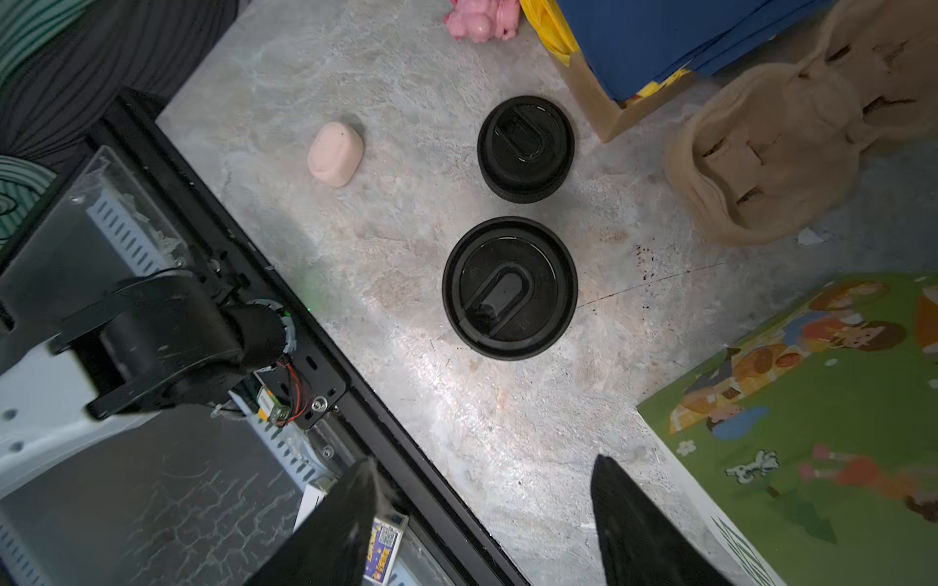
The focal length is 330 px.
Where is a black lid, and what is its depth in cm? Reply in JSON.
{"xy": [509, 273], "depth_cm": 20.3}
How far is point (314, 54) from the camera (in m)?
0.348
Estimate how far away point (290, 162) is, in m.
0.353
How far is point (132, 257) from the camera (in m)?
0.374
